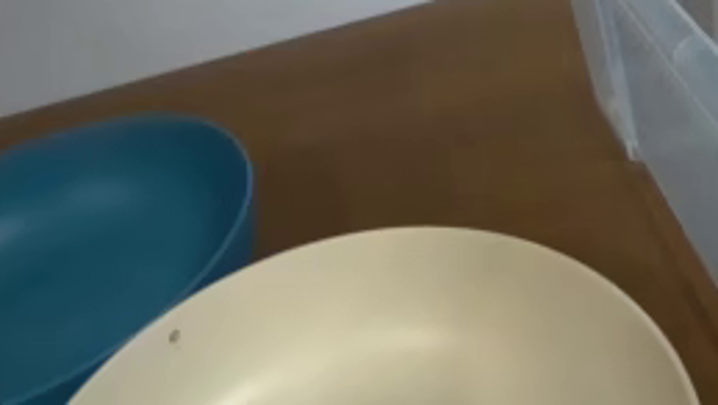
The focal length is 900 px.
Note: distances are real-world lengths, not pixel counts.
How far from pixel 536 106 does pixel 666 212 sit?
11.6 centimetres

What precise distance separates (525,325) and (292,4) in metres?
0.361

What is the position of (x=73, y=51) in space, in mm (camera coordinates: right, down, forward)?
(-191, -103, 614)

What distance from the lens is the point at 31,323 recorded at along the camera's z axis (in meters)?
0.438

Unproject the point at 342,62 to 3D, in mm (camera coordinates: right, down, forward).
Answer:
(-10, -90, 574)

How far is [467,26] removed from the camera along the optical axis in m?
0.570

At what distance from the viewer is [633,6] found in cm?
24.4

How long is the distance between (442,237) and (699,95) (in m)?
0.136

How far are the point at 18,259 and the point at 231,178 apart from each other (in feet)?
0.419

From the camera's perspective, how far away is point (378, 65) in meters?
0.558

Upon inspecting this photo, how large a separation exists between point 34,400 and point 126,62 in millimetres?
337

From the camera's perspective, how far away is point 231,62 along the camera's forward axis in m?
0.619

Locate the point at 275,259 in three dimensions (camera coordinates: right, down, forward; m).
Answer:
(-0.030, 0.020, 0.336)

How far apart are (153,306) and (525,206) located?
0.174 metres

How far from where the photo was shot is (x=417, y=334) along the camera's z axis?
335 mm

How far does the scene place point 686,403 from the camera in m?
0.241

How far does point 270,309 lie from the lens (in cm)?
33.8

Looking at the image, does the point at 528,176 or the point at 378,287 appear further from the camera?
the point at 528,176

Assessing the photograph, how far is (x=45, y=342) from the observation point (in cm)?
42.5
